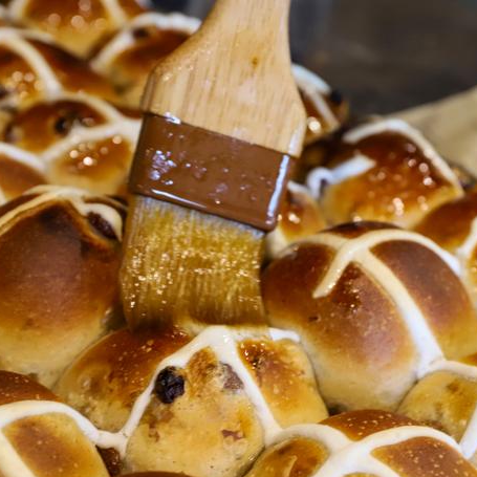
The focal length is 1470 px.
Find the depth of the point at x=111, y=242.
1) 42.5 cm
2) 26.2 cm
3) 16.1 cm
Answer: 1) 42.5 cm
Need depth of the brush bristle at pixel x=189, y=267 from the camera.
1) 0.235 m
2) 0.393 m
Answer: 2) 0.393 m
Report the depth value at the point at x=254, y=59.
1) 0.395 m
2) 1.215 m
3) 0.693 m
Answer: 1) 0.395 m
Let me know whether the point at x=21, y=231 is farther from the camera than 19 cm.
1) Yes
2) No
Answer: 1) Yes
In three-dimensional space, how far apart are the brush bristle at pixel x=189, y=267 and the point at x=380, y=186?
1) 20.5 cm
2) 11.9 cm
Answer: 2) 11.9 cm
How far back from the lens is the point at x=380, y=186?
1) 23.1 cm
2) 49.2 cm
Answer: 2) 49.2 cm
